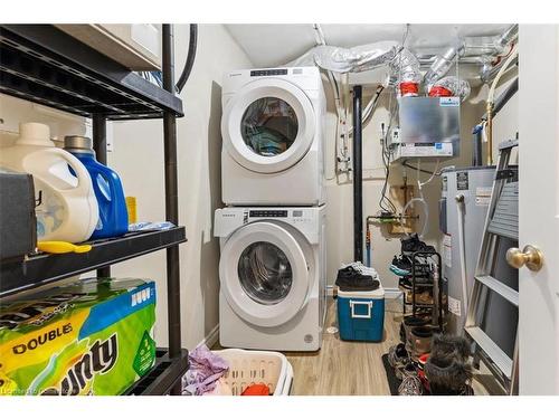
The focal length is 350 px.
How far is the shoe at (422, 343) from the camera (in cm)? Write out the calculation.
Edge pixels: (418, 326), (418, 357)
True span across the line of sight ~ 17.9 cm
Span in the image = 357 - 326 = 31 px
Distance = focal length * true span / span in the image = 350 * 17.9 / 31 = 202.1 cm
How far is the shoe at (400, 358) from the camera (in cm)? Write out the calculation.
Edge pixels: (390, 347), (402, 369)
True span across the line of sight ~ 14.2 cm
Span in the image = sqrt((402 - 390)**2 + (369 - 347)**2) = 25 px
Distance = focal length * true span / span in the image = 350 * 14.2 / 25 = 198.8 cm
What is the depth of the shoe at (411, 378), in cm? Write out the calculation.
Edge pixels: (411, 362), (411, 395)
True span across the line of sight ~ 16.0 cm
Span in the image = 395 - 362 = 33 px
Distance = focal length * true span / span in the image = 350 * 16.0 / 33 = 169.7 cm
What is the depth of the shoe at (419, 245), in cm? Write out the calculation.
Edge pixels: (400, 249), (435, 248)
True span across the line of sight ~ 28.3 cm
Span in the image = sqrt((435 - 400)**2 + (249 - 248)**2) = 35 px
Distance = focal length * true span / span in the image = 350 * 28.3 / 35 = 283.0 cm
